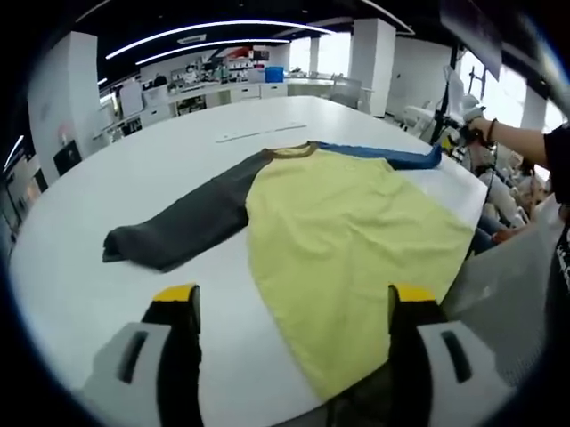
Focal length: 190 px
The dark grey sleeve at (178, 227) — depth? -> 9.5 inches
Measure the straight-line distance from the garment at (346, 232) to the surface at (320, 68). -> 262.3 inches
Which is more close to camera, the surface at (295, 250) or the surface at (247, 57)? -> the surface at (295, 250)
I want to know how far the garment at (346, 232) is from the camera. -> 9.8 inches
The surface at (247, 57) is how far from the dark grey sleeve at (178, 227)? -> 261.5 inches
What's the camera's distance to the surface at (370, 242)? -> 9.4 inches
